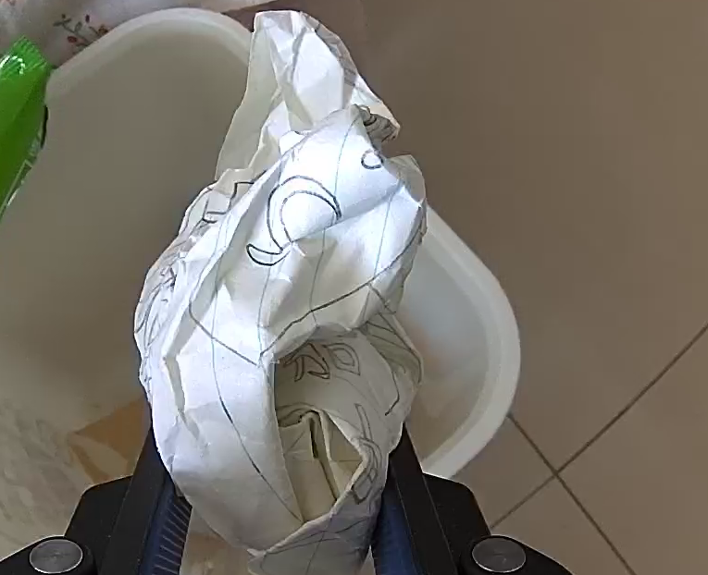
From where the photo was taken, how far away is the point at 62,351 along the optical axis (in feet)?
1.197

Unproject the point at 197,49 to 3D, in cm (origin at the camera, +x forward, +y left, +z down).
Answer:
(26.3, 6.5, -10.1)

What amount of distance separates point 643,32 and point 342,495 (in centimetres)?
62.2

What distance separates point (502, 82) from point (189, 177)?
0.312 metres

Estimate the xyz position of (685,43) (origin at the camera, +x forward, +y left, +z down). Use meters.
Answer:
(0.569, -0.336, -0.232)

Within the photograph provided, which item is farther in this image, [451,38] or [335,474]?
[451,38]

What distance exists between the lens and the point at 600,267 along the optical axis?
493mm

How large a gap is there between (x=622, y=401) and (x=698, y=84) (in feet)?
1.038

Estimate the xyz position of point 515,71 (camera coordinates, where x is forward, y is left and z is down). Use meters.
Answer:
(0.545, -0.144, -0.185)

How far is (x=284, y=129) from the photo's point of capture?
0.318 ft

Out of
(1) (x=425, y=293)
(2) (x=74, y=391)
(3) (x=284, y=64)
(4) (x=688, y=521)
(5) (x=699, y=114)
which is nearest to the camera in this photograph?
(3) (x=284, y=64)

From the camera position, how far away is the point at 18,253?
0.973 feet

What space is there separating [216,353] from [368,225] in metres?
0.024

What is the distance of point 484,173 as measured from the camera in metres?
0.515

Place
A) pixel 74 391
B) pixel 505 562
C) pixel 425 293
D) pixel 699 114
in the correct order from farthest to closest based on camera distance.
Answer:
pixel 699 114
pixel 74 391
pixel 425 293
pixel 505 562

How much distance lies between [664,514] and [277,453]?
0.456 metres

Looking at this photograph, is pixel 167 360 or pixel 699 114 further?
pixel 699 114

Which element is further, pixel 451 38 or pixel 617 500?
pixel 451 38

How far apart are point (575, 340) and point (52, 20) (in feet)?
1.327

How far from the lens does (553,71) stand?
0.546 metres

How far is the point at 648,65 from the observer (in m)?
0.555

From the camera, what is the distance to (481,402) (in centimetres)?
20.8

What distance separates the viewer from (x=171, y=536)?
0.283 feet
